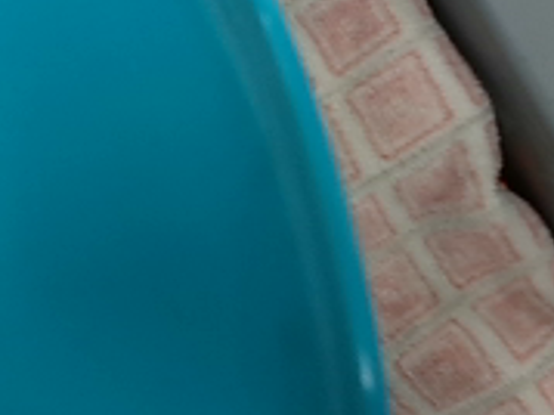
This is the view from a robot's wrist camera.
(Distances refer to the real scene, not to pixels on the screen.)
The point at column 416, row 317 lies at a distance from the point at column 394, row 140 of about 1.8 inches.
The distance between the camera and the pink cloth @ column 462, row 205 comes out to 8.2 inches.
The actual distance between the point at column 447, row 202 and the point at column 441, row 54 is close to 1.3 inches.
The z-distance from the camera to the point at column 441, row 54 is 7.7 inches.
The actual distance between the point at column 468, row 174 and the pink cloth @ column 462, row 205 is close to 0.3 inches.
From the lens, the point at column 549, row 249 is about 8.6 inches away.
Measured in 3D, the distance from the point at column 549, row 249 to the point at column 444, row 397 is 1.7 inches.
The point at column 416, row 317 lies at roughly 8.6 inches from the camera.
